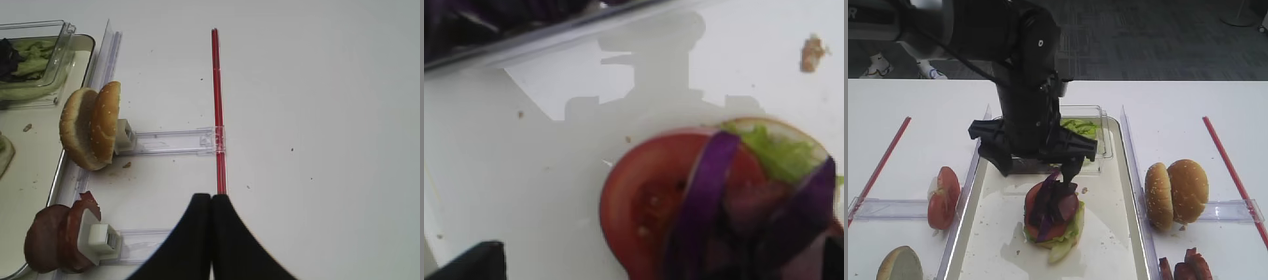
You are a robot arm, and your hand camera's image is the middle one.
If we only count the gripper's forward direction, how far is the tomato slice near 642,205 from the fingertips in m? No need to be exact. 0.04 m
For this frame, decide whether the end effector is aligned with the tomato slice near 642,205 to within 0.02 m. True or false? true
